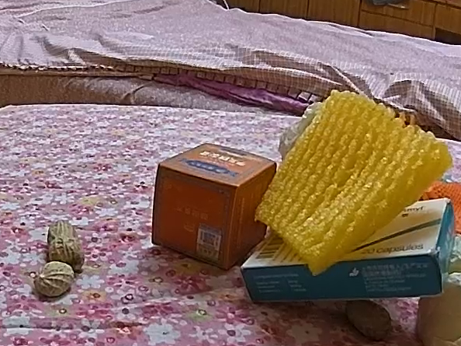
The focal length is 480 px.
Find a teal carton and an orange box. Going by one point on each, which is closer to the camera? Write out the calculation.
Teal carton: at (407, 256), depth: about 15.9 cm
Orange box: at (209, 193), depth: about 21.8 cm
Comparison: 15.9 < 21.8
Closer: teal carton
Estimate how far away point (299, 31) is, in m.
1.669
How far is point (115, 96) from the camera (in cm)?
108.5
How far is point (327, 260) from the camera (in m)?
0.171
